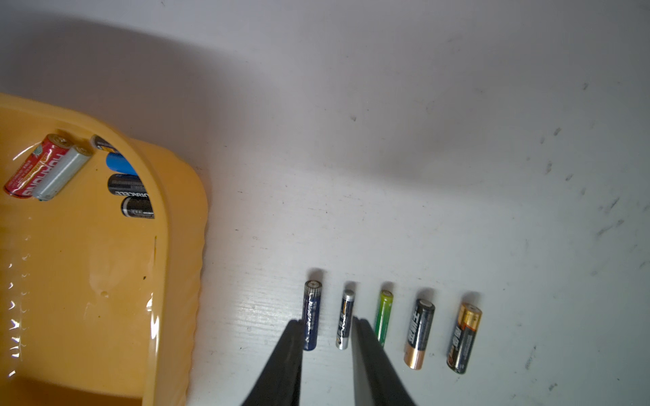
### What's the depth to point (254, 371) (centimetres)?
18.5 centimetres

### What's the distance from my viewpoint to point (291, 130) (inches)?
6.4 inches

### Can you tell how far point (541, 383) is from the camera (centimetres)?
19.3 centimetres

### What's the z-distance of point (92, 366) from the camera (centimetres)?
17.9 centimetres

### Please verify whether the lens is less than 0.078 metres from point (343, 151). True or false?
false

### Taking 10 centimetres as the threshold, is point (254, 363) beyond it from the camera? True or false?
true

